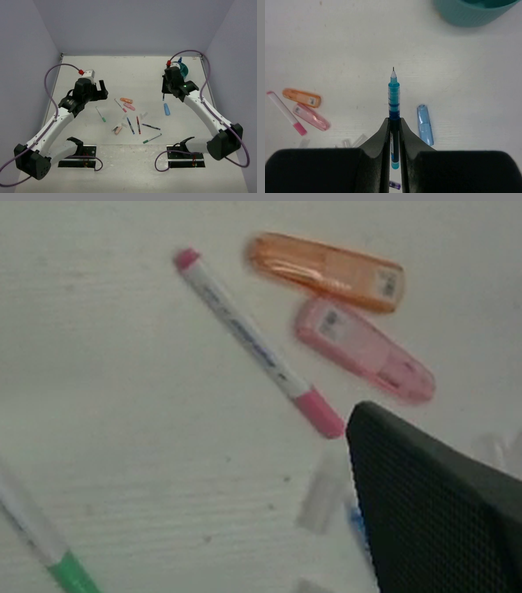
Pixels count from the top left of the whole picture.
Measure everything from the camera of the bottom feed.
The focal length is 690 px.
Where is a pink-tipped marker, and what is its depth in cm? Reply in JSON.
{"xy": [258, 343], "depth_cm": 34.0}
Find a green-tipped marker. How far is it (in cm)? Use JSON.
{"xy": [16, 507], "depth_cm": 30.5}
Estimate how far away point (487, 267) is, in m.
0.387
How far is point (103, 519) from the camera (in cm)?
32.2
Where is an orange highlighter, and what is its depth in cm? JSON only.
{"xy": [328, 270], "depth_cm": 34.6}
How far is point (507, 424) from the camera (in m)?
0.387
